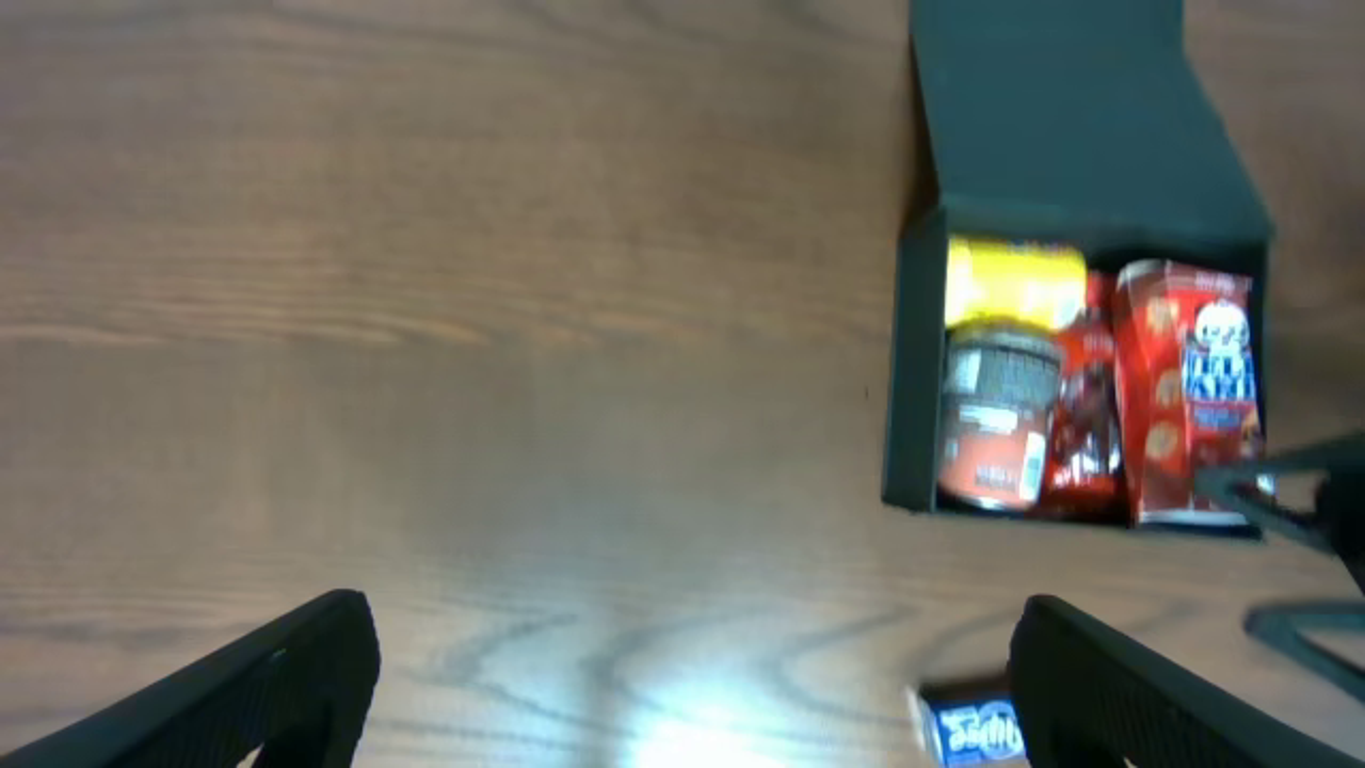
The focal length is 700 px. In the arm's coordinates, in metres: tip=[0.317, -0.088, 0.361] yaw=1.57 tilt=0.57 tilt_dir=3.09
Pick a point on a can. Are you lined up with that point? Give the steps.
Can: at (1003, 382)
Spot straight below the gripper: (662, 498)
Offset right in the picture ≈ 0.199 m
Offset up in the picture ≈ 0.072 m
Picture right, in the arm's axes = (cos(yaw), sin(yaw)) = (cos(1.57), sin(1.57)) = (0.001, 1.000)
Picture up, in the arm's axes = (-sin(yaw), cos(yaw)) = (-1.000, 0.001)
Move = offset right * picture right + offset up * picture up = 0.199 * (0.001, 1.000) + 0.072 * (-1.000, 0.001) = (-0.072, 0.199) m
Target = tip + move = (0.317, -0.088) + (-0.072, 0.199) = (0.245, 0.111) m
Length of the move = sqrt((-0.072)^2 + 0.199^2) = 0.212 m
Lined up (within 0.02 m)? 0.212 >= 0.02, so no
